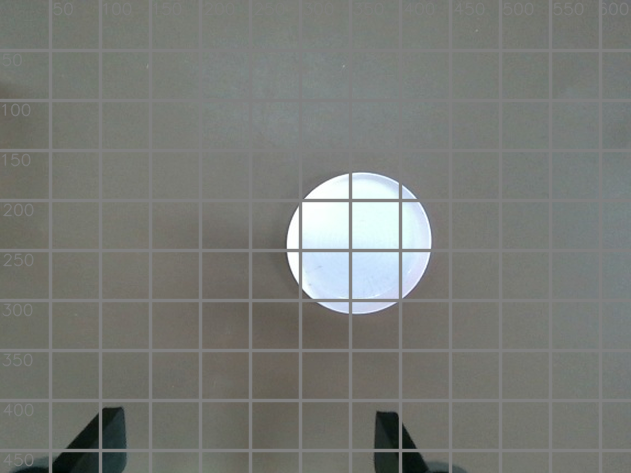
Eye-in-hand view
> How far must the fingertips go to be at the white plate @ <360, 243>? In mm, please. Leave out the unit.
427
